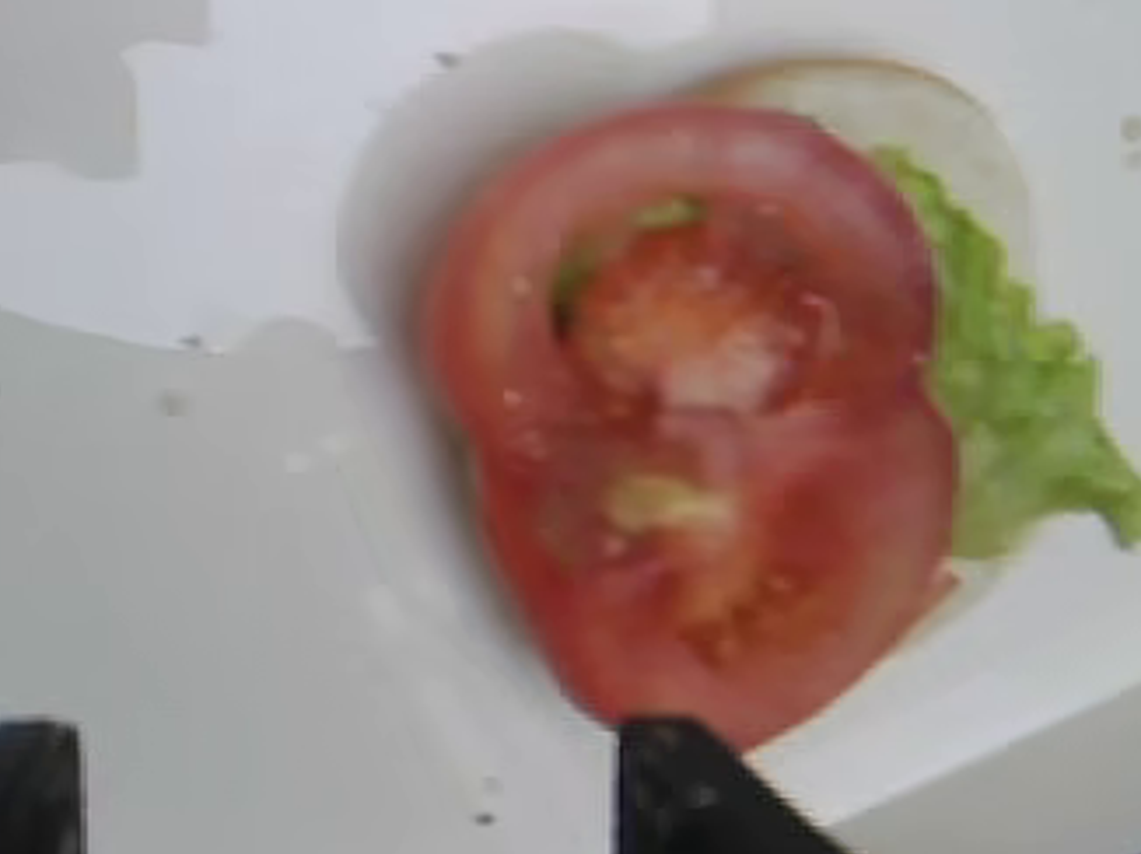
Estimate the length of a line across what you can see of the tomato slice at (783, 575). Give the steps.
True span ~ 5.6 cm
Edges: (519, 599), (941, 562)
Span in the image = sqrt((941 - 519)**2 + (599 - 562)**2) = 424 px
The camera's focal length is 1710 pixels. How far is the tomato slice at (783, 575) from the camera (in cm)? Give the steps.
Distance from the camera = focal length * true span / span in the image = 1710 * 5.6 / 424 = 22.6 cm
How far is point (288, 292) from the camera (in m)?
0.22
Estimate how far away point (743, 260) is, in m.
0.21
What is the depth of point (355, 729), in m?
0.25
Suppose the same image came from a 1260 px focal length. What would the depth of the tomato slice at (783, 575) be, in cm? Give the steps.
Distance from the camera = focal length * true span / span in the image = 1260 * 5.6 / 424 = 16.6 cm
